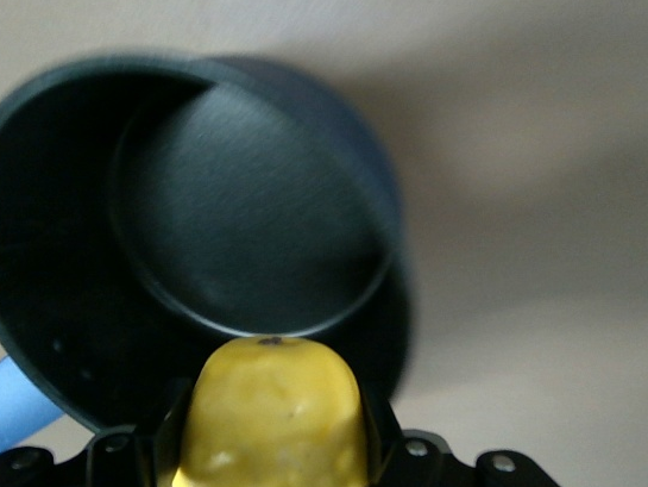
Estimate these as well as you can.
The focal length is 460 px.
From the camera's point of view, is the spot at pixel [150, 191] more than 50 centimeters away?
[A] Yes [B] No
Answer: B
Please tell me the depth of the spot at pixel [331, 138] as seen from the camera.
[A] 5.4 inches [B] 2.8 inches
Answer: A
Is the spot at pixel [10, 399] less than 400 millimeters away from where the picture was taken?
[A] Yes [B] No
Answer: A
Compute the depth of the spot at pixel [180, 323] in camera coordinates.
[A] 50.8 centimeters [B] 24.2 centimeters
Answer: B
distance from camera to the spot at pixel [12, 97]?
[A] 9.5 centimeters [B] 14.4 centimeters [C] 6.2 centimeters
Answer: B
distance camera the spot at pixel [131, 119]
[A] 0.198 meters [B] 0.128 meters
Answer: A
